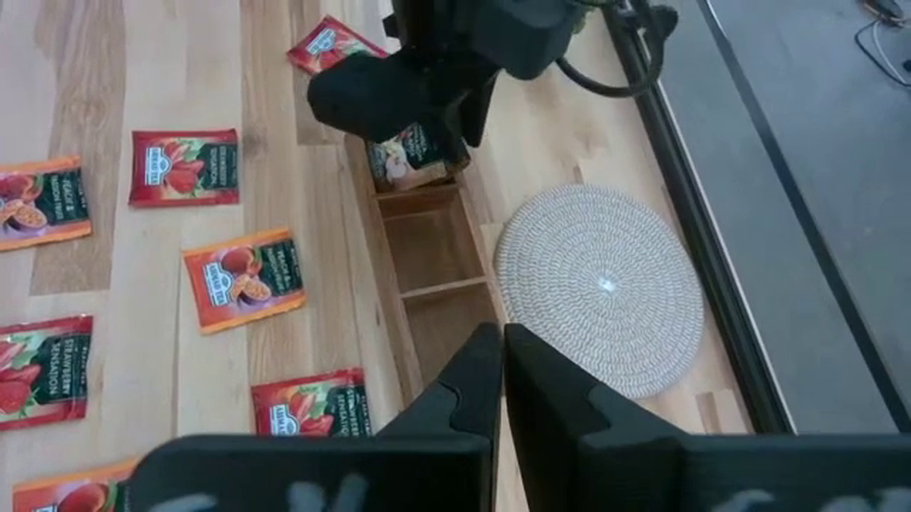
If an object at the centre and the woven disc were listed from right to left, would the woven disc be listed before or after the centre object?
before
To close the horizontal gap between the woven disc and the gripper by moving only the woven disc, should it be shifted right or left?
left
